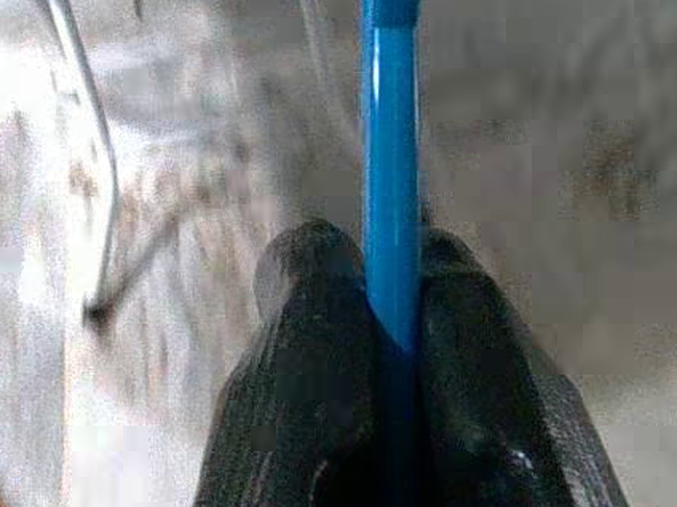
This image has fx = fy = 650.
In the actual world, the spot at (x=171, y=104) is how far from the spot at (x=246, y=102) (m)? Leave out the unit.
0.133
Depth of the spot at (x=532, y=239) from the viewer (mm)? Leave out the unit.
893
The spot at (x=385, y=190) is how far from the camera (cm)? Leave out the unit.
7.6
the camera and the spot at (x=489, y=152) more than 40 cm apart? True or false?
true
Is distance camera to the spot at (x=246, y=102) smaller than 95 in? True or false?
true
